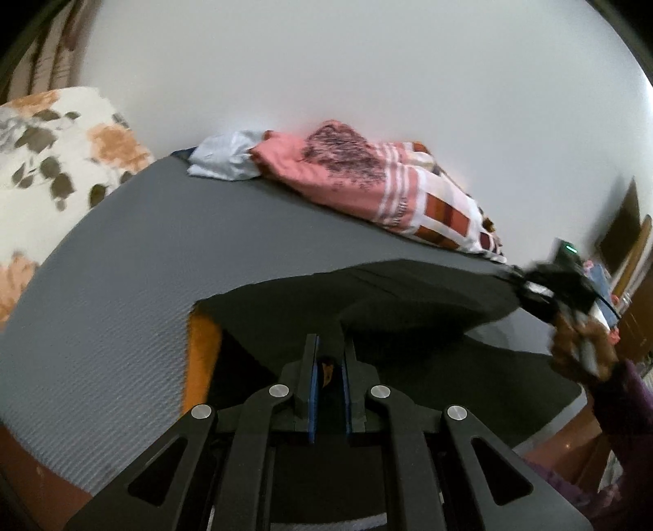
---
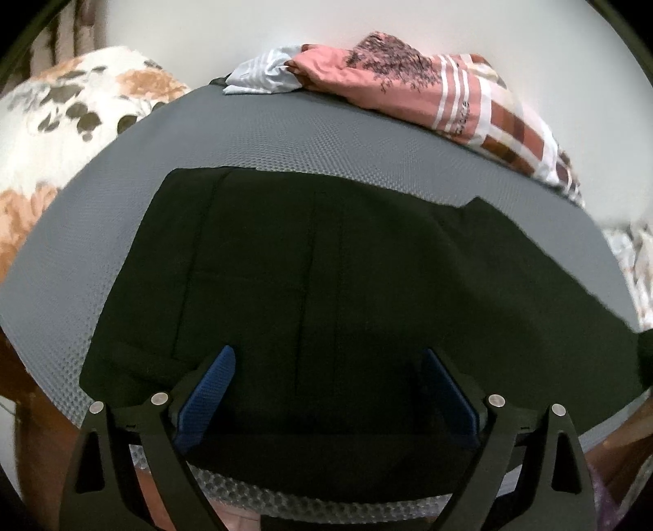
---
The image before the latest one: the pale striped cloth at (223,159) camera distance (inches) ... 15.7
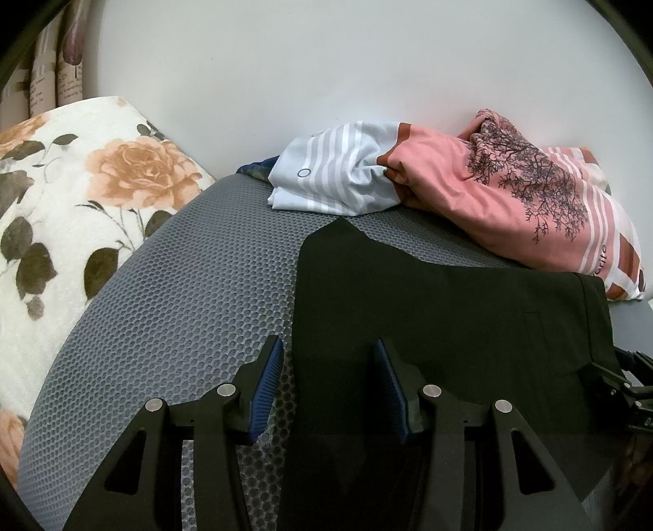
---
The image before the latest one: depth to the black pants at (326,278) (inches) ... 5.1
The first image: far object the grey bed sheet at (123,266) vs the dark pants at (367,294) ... grey bed sheet
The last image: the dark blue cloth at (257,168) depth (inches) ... 9.9
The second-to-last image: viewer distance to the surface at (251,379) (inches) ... 3.9
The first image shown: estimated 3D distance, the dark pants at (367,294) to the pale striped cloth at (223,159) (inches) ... 15.4
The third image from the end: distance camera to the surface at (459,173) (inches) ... 24.5
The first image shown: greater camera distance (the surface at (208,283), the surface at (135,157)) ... surface at (135,157)
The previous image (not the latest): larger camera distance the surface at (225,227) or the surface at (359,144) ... surface at (359,144)
